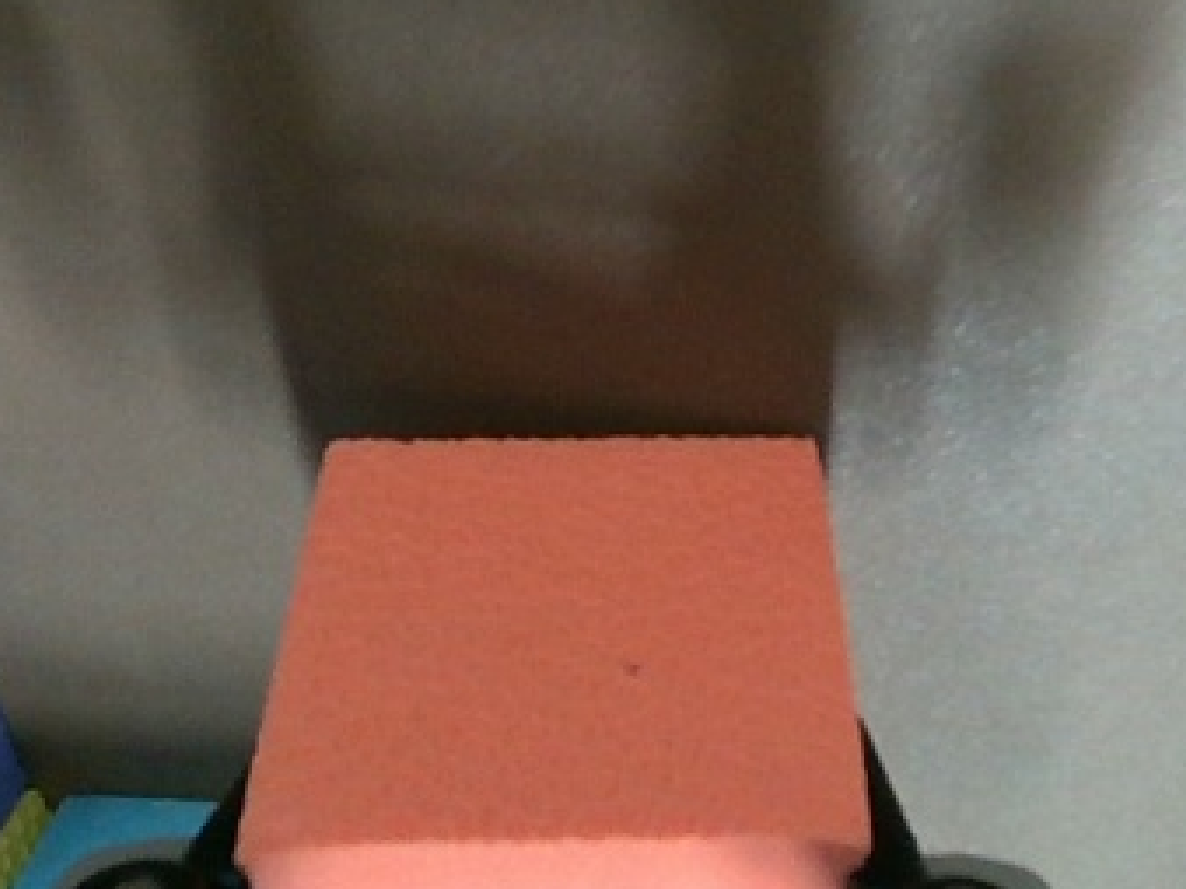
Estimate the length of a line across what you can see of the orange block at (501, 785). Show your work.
True size: about 5.5 cm
Endpoints: (250, 785), (862, 785)
Size in pixels = 862 - 250 = 612 px
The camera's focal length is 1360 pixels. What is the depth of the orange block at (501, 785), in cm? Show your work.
Distance = focal length * true size / size in pixels = 1360 * 5.5 / 612 = 12.2 cm
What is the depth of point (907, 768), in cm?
19.5
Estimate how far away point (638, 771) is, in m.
0.122
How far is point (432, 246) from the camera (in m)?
0.159
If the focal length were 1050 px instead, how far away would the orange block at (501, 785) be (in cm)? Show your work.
Distance = focal length * true size / size in pixels = 1050 * 5.5 / 612 = 9.4 cm
